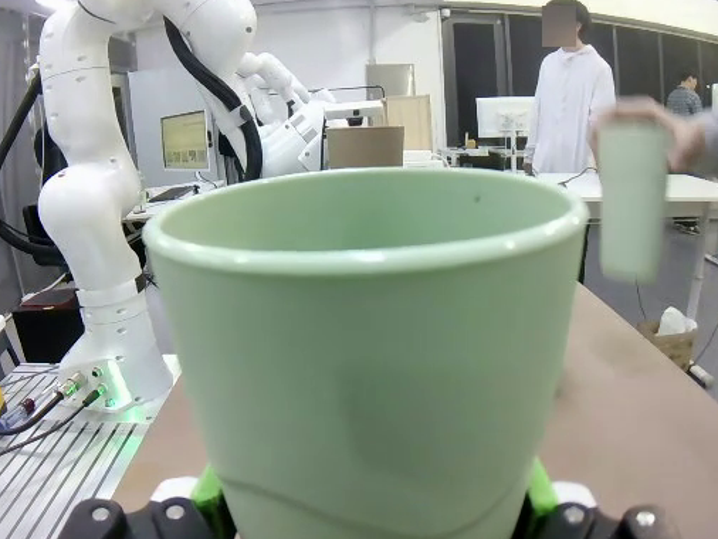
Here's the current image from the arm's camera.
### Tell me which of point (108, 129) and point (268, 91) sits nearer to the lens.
point (108, 129)

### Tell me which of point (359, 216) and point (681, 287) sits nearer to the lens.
point (359, 216)

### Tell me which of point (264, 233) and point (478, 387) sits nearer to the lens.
point (478, 387)

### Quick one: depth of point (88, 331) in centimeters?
around 75.6 centimeters

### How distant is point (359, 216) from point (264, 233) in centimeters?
around 2.4 centimeters

